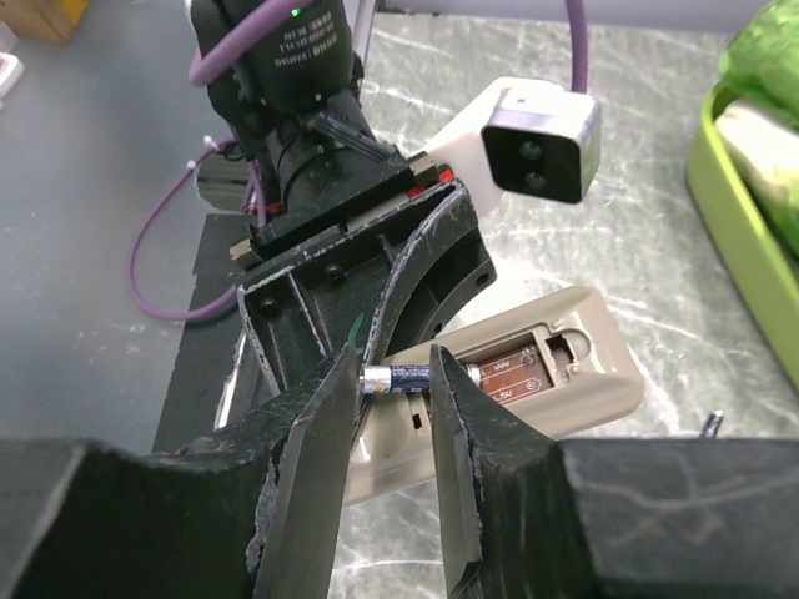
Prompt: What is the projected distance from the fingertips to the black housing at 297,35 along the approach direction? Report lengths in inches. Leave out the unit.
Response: 5

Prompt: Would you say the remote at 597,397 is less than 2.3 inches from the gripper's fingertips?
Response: No.

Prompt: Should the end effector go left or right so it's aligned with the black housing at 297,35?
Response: left

